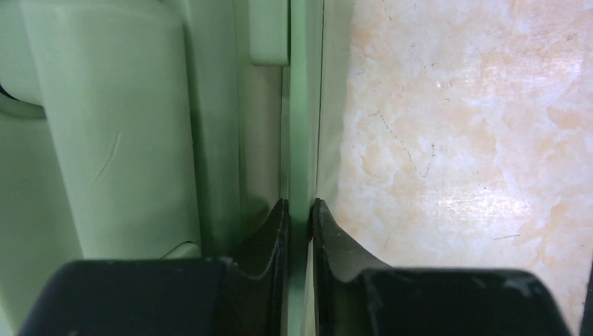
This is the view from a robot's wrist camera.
<question>Please report the distance between the lens and the spot at 171,164. (in inches)</question>
<answer>3.1 in</answer>
<question>In terms of distance to the camera, which is greater: the spot at 461,266 or the spot at 558,222?</question>
<answer>the spot at 461,266</answer>
<question>How far off is the spot at 573,198 from whoever took this picture? (in inches)</question>
<answer>9.3 in</answer>
<question>Can you estimate how far the spot at 128,89 is from the spot at 415,48? (in inches)</question>
<answer>9.2 in</answer>
<question>Distance of the spot at 415,48 from the lens? (in inches)</question>
<answer>9.6 in</answer>
<question>Camera distance of the spot at 105,178? (in inches)</question>
<answer>2.8 in</answer>
<question>How far into the scene is the spot at 128,89, counting from the camera? (in inches)</question>
<answer>2.7 in</answer>
